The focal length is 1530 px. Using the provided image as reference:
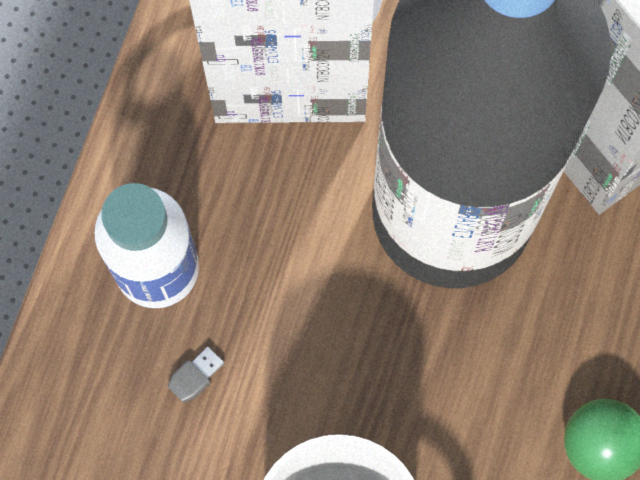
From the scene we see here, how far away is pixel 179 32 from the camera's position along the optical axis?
857 millimetres

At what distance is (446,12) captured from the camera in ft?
1.86

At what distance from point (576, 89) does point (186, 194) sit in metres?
0.30

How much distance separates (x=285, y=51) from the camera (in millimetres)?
743

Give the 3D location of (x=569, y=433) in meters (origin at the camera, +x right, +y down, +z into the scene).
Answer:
(0.125, 0.097, 0.769)

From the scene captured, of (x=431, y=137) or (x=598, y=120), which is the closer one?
(x=431, y=137)

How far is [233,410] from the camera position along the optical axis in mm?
802

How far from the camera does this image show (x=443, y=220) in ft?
2.29

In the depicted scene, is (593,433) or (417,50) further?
(593,433)

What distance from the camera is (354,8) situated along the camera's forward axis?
694 millimetres

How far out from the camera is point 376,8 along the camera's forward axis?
2.778 ft

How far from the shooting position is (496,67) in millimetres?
564

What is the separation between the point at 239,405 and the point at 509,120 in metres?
0.28

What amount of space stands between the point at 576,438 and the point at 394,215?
14.5 centimetres

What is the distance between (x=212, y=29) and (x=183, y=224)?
0.324 ft

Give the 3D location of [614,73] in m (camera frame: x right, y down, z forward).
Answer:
(0.133, -0.075, 0.690)

